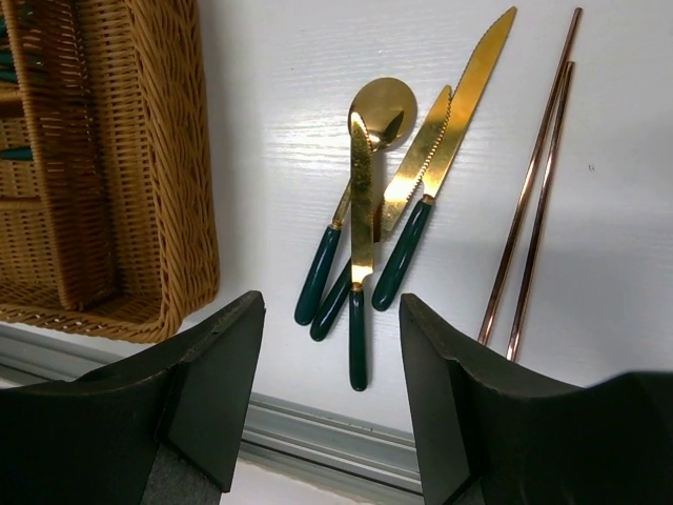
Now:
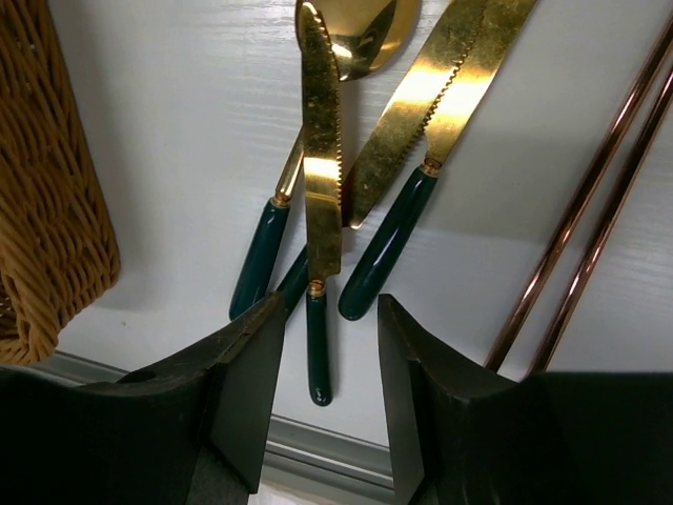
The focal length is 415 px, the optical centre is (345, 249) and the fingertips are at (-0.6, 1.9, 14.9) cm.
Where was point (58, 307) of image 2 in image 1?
[185, 300]
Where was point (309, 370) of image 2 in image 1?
[350, 358]
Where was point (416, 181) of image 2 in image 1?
[419, 209]
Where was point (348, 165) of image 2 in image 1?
[378, 201]
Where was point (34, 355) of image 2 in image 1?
[166, 331]
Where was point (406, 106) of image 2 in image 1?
[411, 166]
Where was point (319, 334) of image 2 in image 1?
[358, 326]
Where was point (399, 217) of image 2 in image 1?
[409, 233]
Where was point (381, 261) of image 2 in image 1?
[400, 266]
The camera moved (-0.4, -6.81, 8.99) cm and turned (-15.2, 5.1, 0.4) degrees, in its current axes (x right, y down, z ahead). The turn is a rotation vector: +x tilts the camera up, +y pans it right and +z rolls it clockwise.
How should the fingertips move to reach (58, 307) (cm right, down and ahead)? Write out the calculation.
Match in image 1: (185, 300)
Lens distortion: small
Corrected for the turn = (185, 300) rotated by (15.2, -5.1, -0.4) degrees = (140, 190)
Parallax in y = 190 - 307 = -117 px
Pixels from centre = 190 - 249 = -59 px
Depth = (focal length · move down - pixels from centre · move ahead) / parallax = (415 · (-6.81) - (-59) · 8.99) / (-117) = (-2826.15 - (-530.41)) / (-117) = -2295.74 / (-117) = 19.6 cm
Right of the camera ≈ -13.8 cm
Down from the camera ≈ 2.8 cm
Offset = (right, down, depth) - fingertips = (-13.8, 2.8, 19.6) - (-0.6, 1.9, 14.9) = (-13.2, 0.9, 4.7) cm
Would closing now pinch that exact spot? no
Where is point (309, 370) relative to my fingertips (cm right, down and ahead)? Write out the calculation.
Match in image 1: (350, 358)
Lens distortion: small
Corrected for the turn = (350, 358) rotated by (15.2, -5.1, -0.4) degrees = (314, 246)
Parallax in y = 246 - 370 = -124 px
Pixels from centre = 246 - 249 = -3 px
Depth = (focal length · move down - pixels from centre · move ahead) / parallax = (415 · (-6.81) - (-3) · 8.99) / (-124) = (-2826.15 - (-26.97)) / (-124) = -2799.18 / (-124) = 22.6 cm
Right of the camera = (x - centre x) · depth / focal length = (309 - 345) · 22.6 / 415 = -2.0 cm
Down from the camera = (y - centre y) · depth / focal length = (370 - 249) · 22.6 / 415 = 6.6 cm
Offset = (right, down, depth) - fingertips = (-2.0, 6.6, 22.6) - (-0.6, 1.9, 14.9) = (-1.4, 4.7, 7.7) cm
Would closing now pinch that exact spot? no
